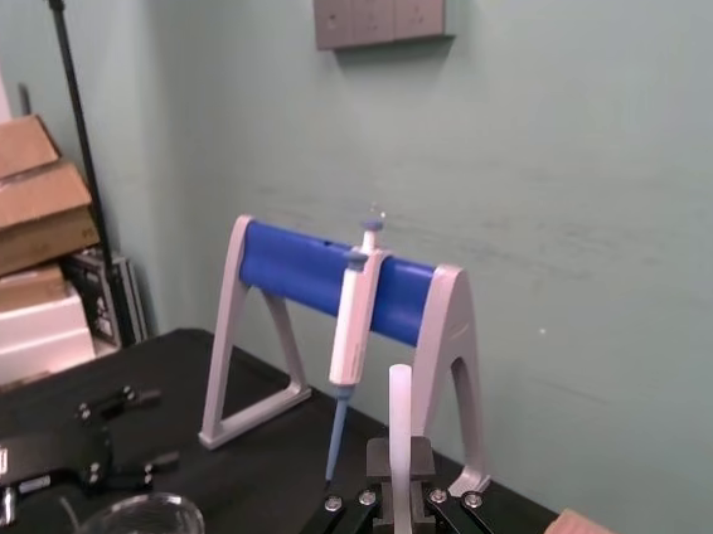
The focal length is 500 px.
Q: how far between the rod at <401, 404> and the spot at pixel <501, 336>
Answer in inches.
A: around 27.1 inches
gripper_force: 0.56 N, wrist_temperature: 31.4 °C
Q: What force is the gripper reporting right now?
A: The gripper is reporting a force of 0.56 N.
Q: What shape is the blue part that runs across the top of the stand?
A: It is a long, rounded bar, much like a cylinder.
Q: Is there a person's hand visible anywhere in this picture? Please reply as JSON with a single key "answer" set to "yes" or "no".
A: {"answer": "no"}
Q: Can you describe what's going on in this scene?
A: A pipette hangs on a blue and pale grey stand on a black tabletop beside a greenish-grey wall. A gripper at the bottom of the view holds an upright white stick, and another black mechanical device sits at the left. Cardboard boxes are stacked in the background on the left, near a thin black pole.
